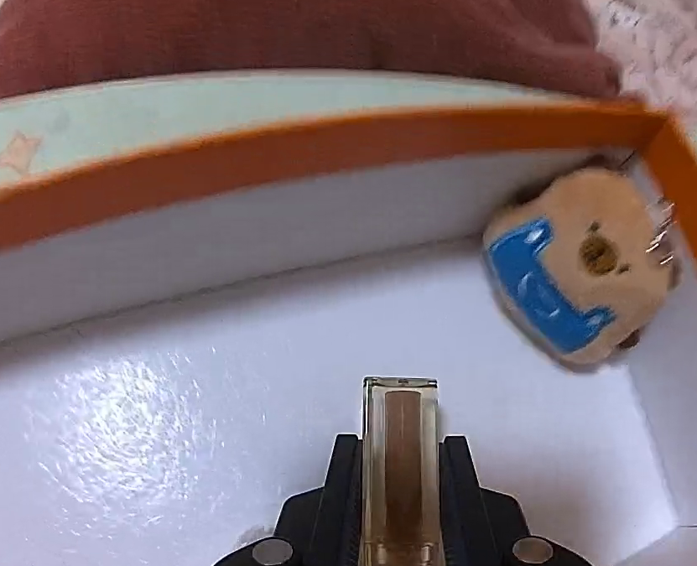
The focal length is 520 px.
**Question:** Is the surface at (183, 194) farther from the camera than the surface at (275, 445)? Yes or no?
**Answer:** No.

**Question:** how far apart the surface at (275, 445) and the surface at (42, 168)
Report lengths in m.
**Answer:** 0.129

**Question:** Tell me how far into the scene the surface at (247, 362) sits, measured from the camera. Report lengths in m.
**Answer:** 0.145

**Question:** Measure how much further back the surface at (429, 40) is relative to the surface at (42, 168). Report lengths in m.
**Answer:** 0.025

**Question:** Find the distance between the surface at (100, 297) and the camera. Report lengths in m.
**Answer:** 0.134

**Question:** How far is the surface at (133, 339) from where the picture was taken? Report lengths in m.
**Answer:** 0.143

